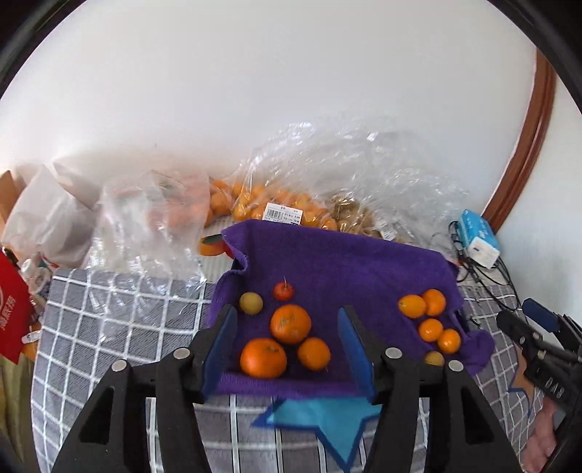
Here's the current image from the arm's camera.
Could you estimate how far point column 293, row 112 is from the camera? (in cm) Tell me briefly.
It's about 31.5 centimeters away.
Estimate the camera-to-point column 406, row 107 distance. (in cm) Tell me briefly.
It's about 30.1 centimeters away.
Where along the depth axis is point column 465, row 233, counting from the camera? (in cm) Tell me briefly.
It's roughly 42.5 centimeters from the lens.
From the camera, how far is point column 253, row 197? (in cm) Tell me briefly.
It's roughly 33.5 centimeters from the lens.
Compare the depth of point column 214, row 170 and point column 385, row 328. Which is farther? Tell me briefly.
Farther: point column 214, row 170
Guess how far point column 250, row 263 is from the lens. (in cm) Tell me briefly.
Looks like 27.2 centimeters.
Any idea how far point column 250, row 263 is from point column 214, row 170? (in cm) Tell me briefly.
Around 21.2 centimeters.
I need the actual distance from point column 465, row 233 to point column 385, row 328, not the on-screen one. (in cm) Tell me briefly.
Approximately 39.1 centimeters.
